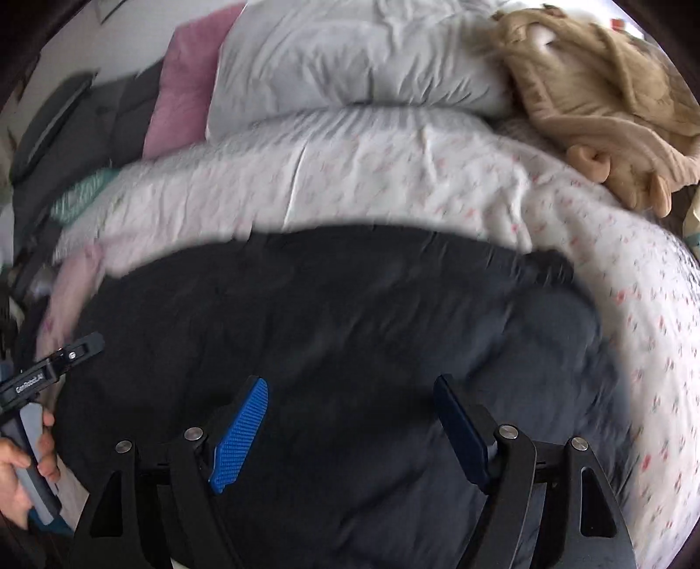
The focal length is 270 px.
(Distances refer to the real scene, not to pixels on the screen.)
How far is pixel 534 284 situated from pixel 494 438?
5.82 inches

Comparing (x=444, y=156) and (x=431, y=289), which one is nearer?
(x=431, y=289)

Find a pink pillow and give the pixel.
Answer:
(184, 88)

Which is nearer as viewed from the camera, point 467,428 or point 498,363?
point 467,428

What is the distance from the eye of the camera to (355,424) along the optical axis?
128mm

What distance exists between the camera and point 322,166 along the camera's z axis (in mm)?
363

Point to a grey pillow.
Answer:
(350, 57)

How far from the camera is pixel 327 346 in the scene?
0.514 feet

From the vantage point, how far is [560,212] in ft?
0.837

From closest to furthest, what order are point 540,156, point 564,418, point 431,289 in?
point 564,418
point 431,289
point 540,156

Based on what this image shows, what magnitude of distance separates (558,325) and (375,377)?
128 mm

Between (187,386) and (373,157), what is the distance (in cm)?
36.4

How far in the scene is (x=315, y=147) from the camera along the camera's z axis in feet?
1.258

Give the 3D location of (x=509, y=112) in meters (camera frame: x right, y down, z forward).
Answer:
(0.395, -0.496, 0.479)

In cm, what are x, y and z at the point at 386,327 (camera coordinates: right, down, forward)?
(1.8, 1.3, 15.8)

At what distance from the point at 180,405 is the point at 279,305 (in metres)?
0.100

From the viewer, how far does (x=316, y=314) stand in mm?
170

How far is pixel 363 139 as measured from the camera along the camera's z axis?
371mm

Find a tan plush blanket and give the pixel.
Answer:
(613, 96)

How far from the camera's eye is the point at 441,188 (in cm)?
31.3
